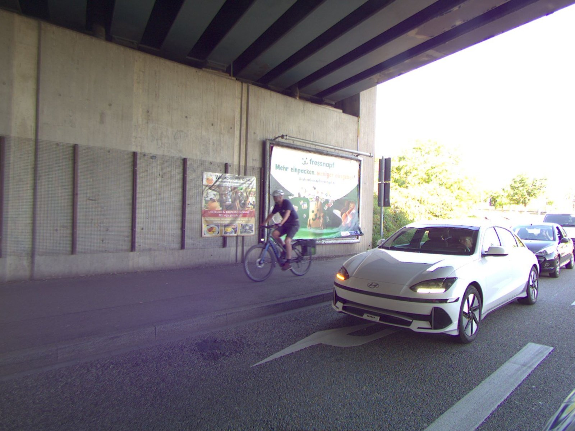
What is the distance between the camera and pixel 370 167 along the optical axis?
12177 millimetres

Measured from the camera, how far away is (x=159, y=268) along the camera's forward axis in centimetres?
788

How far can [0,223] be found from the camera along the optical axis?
6.20 m

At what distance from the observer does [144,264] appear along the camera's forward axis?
25.2 ft

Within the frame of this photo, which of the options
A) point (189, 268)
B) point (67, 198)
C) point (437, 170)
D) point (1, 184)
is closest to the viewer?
point (1, 184)

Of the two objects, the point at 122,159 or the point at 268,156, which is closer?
the point at 122,159

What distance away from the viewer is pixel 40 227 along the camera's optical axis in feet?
21.5

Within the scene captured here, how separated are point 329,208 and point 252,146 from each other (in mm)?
3145

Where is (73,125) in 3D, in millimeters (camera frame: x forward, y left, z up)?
(6837, 4010, 1630)

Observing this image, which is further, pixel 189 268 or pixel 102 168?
pixel 189 268

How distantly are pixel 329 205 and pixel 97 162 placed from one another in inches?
249

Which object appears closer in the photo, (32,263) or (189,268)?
(32,263)

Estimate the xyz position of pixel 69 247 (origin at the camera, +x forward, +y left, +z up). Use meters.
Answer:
(6.84, 4.07, -0.58)

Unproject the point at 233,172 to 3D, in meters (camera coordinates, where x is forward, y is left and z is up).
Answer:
(8.93, 1.35, 1.04)

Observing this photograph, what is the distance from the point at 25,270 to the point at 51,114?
8.95 ft

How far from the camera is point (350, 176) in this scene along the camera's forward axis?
37.5 ft

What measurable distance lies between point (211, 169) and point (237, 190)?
816mm

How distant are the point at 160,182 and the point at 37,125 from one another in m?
2.34

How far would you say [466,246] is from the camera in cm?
505

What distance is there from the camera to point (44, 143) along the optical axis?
657 cm

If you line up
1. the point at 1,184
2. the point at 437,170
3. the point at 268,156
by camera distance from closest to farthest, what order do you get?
the point at 1,184 → the point at 268,156 → the point at 437,170

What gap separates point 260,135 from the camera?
9.42 meters

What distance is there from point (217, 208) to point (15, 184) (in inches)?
151
